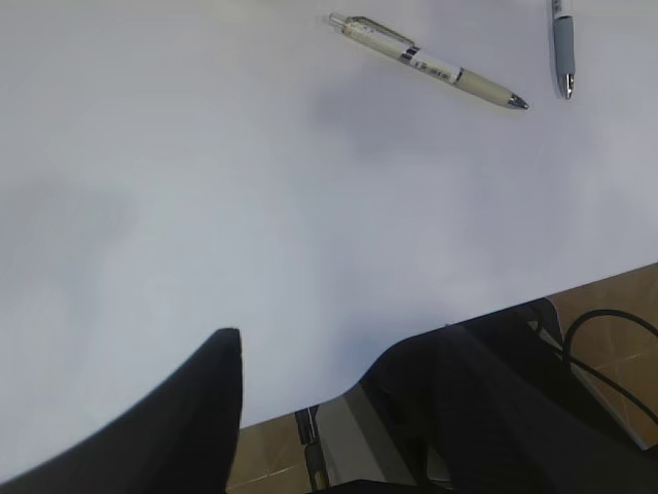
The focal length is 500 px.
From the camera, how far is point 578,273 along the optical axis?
36.2 cm

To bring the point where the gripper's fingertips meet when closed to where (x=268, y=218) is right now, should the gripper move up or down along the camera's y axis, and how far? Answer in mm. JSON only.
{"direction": "up", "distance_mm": 39}

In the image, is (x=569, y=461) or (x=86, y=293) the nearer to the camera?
(x=569, y=461)

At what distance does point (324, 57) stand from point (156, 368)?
0.761ft

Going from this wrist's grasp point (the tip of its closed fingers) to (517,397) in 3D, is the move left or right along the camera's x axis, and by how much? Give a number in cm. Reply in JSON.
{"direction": "right", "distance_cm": 3.0}

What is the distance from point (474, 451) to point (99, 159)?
298 mm

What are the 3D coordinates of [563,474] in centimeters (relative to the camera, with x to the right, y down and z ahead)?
(3.0, 3.1, 6.5)

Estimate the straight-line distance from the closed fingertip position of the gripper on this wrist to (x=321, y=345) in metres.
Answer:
0.224

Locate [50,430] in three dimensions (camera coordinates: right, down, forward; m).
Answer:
(-0.175, 0.126, 0.319)

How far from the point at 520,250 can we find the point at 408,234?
0.081 m

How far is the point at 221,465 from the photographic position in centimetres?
10.2

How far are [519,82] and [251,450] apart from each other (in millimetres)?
1059

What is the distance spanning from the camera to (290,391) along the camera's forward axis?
0.337 m

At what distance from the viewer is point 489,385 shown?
0.297 ft

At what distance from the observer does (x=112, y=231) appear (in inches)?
12.72

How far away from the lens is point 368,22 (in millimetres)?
340

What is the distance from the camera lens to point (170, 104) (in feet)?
1.074

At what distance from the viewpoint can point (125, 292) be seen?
32.4 centimetres

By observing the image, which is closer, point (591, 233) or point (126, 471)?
point (126, 471)

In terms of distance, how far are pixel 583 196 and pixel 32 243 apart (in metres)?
0.370

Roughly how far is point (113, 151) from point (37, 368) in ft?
0.471

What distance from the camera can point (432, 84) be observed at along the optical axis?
13.73 inches

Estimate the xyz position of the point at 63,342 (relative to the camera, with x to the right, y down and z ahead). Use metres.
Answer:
(-0.167, 0.070, 0.320)

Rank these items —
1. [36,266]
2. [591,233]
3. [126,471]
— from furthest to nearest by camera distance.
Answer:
[591,233] > [36,266] > [126,471]

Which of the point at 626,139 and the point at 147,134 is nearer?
the point at 147,134

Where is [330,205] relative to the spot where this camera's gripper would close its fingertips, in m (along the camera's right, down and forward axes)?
(-0.002, -0.048, 0.220)

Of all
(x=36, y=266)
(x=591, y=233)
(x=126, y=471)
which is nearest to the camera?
(x=126, y=471)
